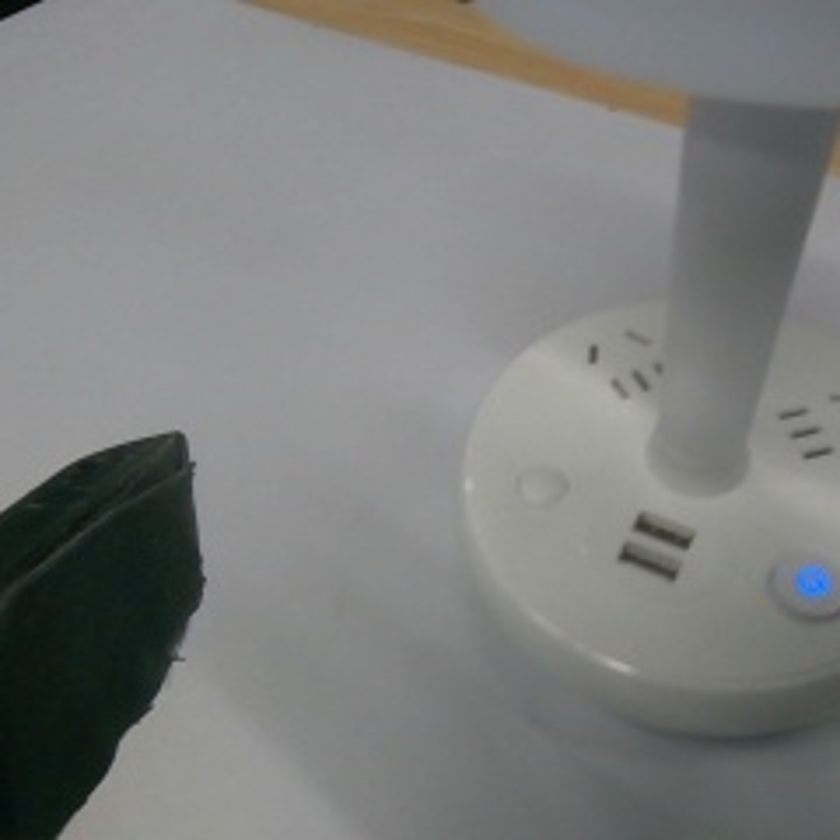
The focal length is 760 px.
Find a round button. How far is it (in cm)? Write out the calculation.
Pixel: (813, 582)
Edge pixels: (812, 561), (812, 617)
Span in the image = 617 - 561 = 56 px
True span: about 1.2 cm
Depth = focal length * true span / span in the image = 760 * 1.2 / 56 = 16.3 cm
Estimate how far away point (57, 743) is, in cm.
6.3
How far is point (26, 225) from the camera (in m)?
0.33
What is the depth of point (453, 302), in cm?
27.3
